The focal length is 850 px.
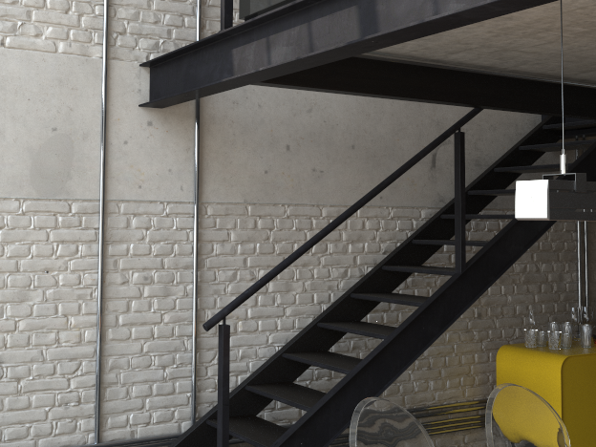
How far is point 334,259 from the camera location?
17.9 feet

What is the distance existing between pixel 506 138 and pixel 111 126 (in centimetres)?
307

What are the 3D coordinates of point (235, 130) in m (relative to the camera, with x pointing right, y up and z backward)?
(-0.38, 0.56, -5.03)

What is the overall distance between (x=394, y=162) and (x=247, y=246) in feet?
4.13

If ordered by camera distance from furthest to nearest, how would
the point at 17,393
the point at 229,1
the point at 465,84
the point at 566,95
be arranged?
1. the point at 566,95
2. the point at 465,84
3. the point at 17,393
4. the point at 229,1

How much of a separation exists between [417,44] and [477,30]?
0.37 m

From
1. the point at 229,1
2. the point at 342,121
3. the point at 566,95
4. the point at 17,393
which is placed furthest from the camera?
the point at 342,121

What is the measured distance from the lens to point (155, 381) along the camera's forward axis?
4.77m

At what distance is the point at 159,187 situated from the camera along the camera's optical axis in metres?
4.77

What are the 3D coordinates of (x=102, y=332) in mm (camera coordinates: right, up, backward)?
(-1064, -594, -4595)

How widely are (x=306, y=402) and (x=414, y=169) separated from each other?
2032mm

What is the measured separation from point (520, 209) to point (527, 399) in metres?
1.33

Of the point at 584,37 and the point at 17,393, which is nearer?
the point at 584,37

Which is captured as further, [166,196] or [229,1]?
[166,196]

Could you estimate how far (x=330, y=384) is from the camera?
17.8 ft

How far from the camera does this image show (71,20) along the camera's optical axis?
4470 mm

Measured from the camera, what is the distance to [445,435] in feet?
19.6

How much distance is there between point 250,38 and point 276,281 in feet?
6.13

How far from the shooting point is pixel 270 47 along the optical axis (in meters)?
3.62

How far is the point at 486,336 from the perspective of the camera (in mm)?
6167

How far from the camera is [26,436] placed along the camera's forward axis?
14.3ft

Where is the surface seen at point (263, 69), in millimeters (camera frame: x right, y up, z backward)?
(-147, 654, -3546)
